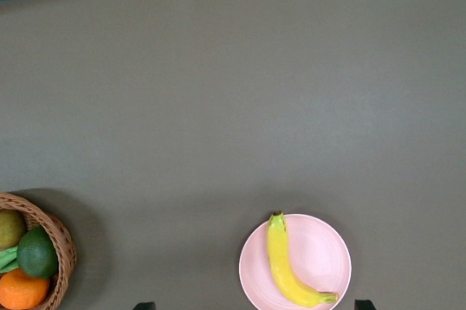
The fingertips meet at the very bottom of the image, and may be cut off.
Prompt: What's the approach-axis offset to the banana at pixel (291, 287) from the fingertips in centimeters? Just the number.
Response: 40.4

Prompt: Tell me the sideways offset of the banana at pixel (291, 287) relative to the end effector. Answer in centimeters.
Response: right: 3.9

